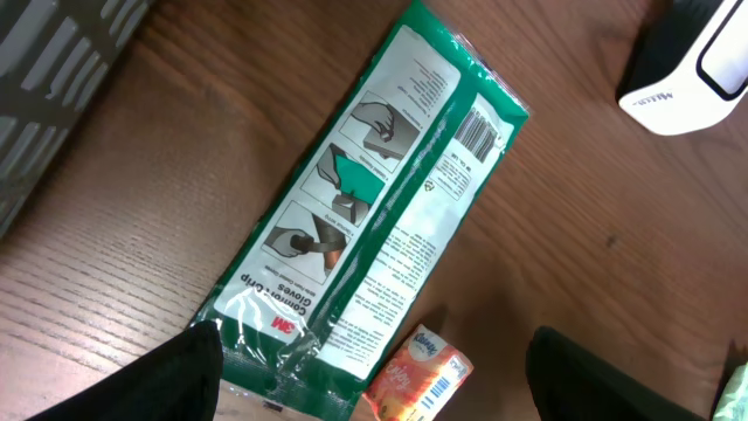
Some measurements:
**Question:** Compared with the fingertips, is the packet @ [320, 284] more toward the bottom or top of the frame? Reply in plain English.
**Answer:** The packet @ [320, 284] is nearer the top of the frame than the fingertips.

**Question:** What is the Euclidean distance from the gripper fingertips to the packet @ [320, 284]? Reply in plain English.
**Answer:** About 177mm from the packet @ [320, 284].

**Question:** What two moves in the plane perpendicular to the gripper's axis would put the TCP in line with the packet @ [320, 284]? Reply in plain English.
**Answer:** The gripper should go 39mm left and 92mm down.

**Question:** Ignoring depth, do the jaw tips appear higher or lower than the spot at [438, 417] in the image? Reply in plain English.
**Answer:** The jaw tips are higher in the image.

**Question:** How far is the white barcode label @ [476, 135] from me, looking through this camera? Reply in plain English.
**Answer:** Estimated at 307mm.

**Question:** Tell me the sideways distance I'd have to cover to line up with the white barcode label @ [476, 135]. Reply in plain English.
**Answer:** About 80mm right.

